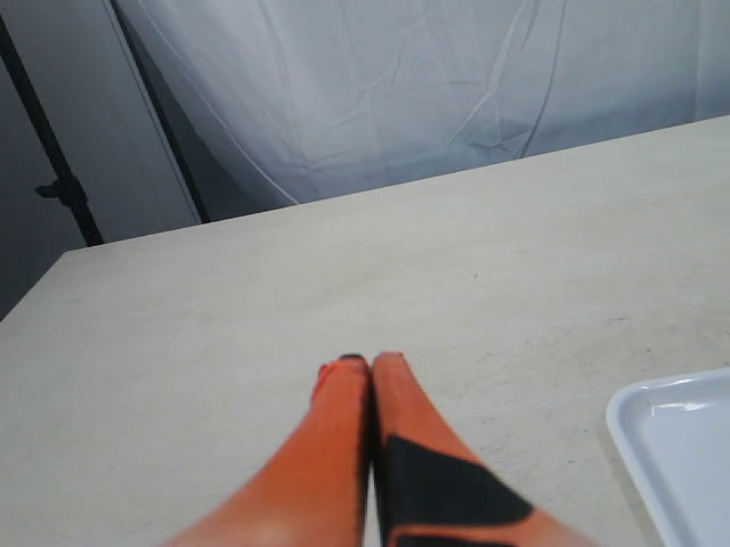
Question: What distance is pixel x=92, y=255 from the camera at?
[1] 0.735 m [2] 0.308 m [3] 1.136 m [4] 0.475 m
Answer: [1] 0.735 m

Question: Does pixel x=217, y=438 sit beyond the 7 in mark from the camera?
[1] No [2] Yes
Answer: [2] Yes

